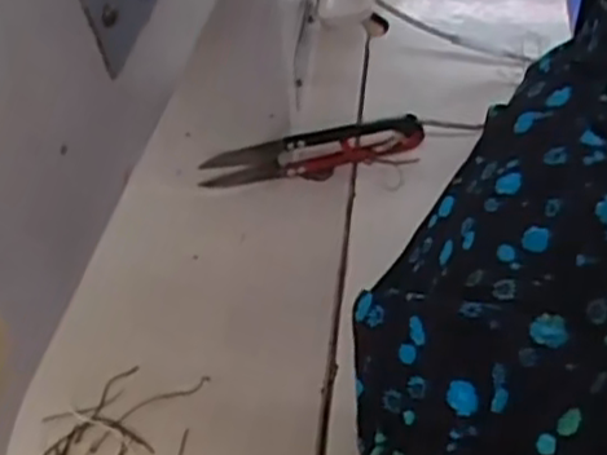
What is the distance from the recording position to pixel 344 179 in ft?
1.307

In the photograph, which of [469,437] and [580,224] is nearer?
[469,437]

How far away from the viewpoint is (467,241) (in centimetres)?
30.4

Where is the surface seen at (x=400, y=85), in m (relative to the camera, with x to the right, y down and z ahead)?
(0.051, -0.075, 0.449)

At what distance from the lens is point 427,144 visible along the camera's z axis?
16.19 inches

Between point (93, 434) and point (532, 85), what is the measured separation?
0.712 feet

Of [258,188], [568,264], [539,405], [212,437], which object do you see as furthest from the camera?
[258,188]

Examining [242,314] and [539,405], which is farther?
[242,314]

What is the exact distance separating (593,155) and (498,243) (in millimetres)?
47

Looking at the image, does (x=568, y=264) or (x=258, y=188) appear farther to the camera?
(x=258, y=188)

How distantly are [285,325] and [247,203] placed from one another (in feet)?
0.215

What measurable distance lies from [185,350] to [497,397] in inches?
5.61

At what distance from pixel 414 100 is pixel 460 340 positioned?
233 millimetres

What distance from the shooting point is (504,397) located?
0.243 metres

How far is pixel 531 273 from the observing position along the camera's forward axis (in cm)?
28.1

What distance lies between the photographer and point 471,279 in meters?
0.288

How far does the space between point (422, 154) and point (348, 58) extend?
6.6cm

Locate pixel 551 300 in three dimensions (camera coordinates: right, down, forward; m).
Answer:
(0.080, 0.024, 0.275)

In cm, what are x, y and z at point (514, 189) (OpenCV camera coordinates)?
(7.5, -1.4, 30.4)

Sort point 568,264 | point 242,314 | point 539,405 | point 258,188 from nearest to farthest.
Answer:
1. point 539,405
2. point 568,264
3. point 242,314
4. point 258,188

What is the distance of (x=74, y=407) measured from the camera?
1.050ft

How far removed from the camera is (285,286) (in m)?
0.357

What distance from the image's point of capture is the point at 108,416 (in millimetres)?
320
